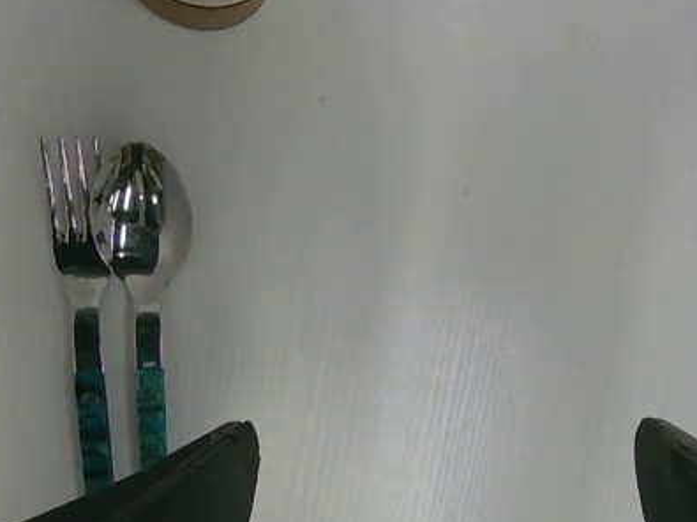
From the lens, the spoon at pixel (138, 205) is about 28.1 cm away.
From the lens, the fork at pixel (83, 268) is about 29.6 cm away.
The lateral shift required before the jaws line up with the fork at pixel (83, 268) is 15.6 cm to the left.
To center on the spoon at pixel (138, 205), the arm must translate left.
